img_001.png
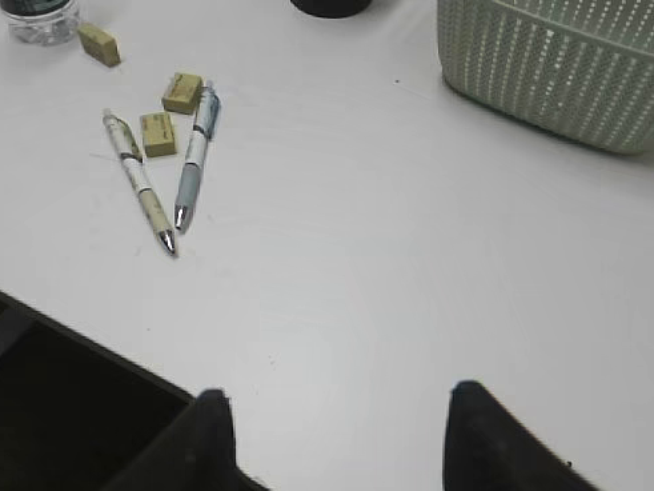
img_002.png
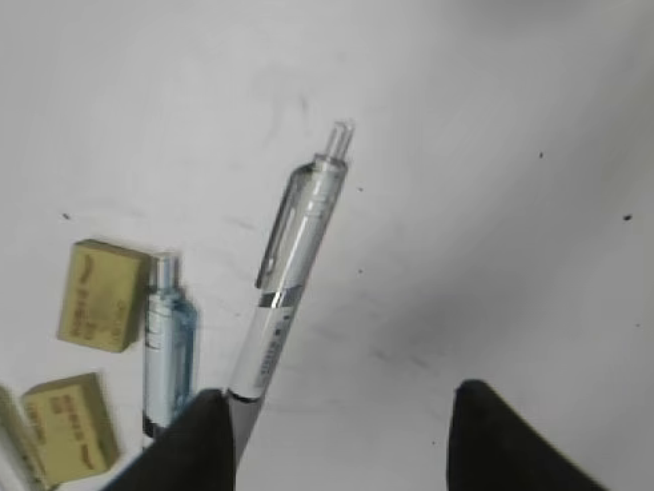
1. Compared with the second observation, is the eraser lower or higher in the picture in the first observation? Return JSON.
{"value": "higher"}
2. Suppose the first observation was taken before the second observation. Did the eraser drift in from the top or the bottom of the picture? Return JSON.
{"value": "the top"}
